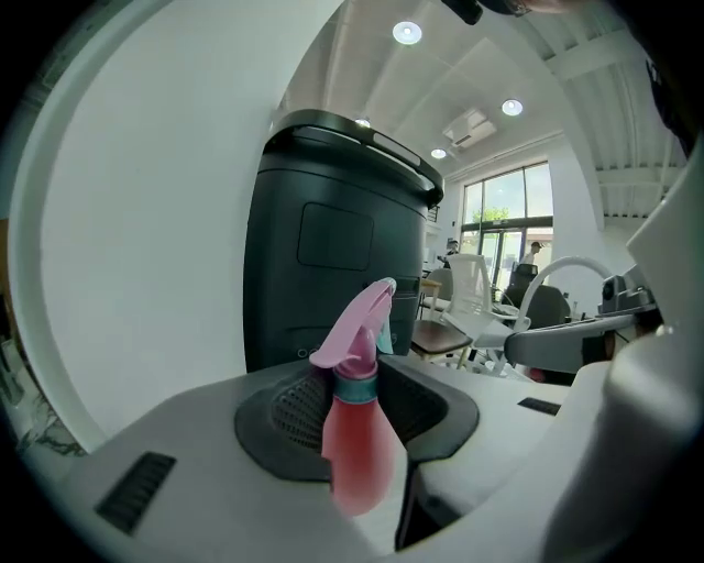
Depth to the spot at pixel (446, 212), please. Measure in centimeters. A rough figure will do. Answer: About 566 centimeters.
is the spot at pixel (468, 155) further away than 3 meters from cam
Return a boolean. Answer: True
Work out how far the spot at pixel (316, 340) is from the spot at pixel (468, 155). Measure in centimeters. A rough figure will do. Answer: About 680 centimeters.
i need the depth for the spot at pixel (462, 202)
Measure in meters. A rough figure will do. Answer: About 5.09 meters.
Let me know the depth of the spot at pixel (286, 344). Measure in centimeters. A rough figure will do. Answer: About 33 centimeters.
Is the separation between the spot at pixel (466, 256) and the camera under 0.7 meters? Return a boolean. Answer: False
